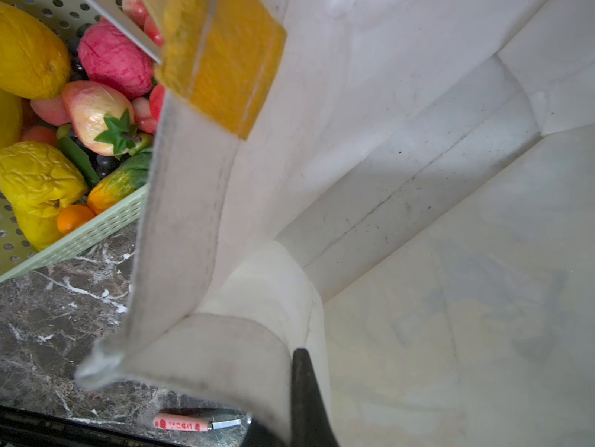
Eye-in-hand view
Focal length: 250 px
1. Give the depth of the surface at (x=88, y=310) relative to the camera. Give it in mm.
Around 325 millimetres.
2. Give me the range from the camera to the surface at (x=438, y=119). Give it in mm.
About 252 millimetres.
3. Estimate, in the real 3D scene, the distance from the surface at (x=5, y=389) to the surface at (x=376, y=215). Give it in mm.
Around 572 millimetres, point to point.
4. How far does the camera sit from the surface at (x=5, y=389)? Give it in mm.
The surface at (x=5, y=389) sits about 354 millimetres away.
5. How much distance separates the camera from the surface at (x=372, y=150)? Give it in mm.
Roughly 262 millimetres from the viewpoint.
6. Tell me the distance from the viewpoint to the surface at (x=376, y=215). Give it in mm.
I'd estimate 268 millimetres.
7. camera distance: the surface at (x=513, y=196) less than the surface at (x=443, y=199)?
yes
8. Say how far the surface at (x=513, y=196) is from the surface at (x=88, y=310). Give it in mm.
Roughly 496 millimetres in a straight line.
